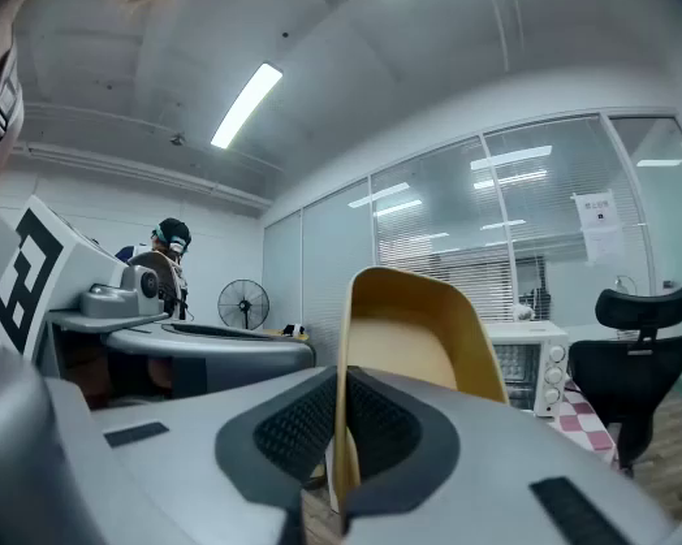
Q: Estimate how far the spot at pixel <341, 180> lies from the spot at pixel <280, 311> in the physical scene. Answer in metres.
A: 1.90 m
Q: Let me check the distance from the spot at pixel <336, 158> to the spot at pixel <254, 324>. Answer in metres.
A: 2.60 m
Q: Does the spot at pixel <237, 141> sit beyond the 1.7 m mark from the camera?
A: yep
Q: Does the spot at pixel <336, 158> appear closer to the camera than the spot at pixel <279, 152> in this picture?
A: yep
